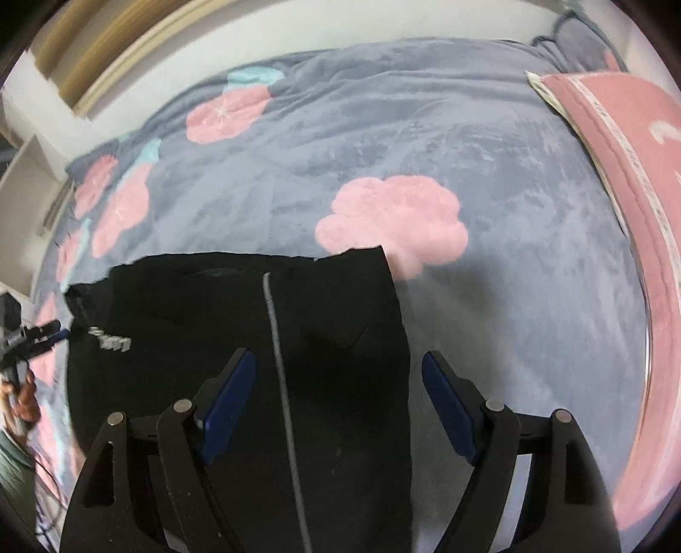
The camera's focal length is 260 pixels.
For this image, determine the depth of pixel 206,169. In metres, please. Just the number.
0.378

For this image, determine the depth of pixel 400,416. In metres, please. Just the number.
0.190

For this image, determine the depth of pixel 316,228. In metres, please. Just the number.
0.287

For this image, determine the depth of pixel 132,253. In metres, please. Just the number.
0.362

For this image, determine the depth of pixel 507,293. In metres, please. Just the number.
0.215

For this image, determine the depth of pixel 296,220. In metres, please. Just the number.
0.297

